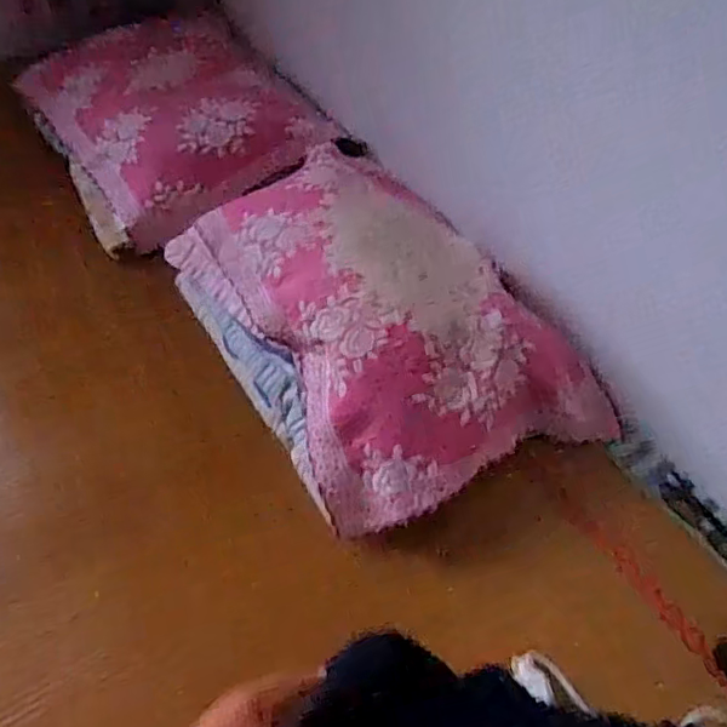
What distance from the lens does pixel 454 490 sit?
77.3cm

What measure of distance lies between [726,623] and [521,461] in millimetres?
276

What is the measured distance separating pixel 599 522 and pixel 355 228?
0.470 meters

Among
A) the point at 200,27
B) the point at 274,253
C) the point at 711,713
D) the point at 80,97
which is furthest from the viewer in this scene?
the point at 200,27

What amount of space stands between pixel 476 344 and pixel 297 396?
0.736 ft

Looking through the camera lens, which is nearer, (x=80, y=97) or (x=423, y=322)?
(x=423, y=322)

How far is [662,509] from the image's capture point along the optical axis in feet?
2.683

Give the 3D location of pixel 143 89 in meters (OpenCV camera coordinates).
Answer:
(-0.395, -0.493, 1.225)

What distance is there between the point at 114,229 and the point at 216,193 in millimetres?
169

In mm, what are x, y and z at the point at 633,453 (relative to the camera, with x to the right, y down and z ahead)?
(339, 114, 858)

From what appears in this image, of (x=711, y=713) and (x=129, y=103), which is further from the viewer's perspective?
(x=129, y=103)

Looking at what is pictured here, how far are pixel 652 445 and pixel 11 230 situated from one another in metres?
1.016

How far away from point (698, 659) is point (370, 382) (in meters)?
0.448

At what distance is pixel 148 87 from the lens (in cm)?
121.8

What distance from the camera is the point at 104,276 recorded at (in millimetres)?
1162

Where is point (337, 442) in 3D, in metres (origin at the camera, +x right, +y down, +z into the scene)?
(-0.030, 0.091, 0.780)

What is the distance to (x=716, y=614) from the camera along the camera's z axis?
0.752 m

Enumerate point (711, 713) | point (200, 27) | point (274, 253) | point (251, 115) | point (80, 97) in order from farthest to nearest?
point (200, 27), point (80, 97), point (251, 115), point (274, 253), point (711, 713)

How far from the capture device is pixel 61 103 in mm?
1250

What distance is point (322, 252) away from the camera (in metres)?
0.867

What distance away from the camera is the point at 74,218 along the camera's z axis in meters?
1.168

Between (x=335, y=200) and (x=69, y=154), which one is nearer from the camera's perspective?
(x=335, y=200)

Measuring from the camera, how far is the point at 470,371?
0.790 metres
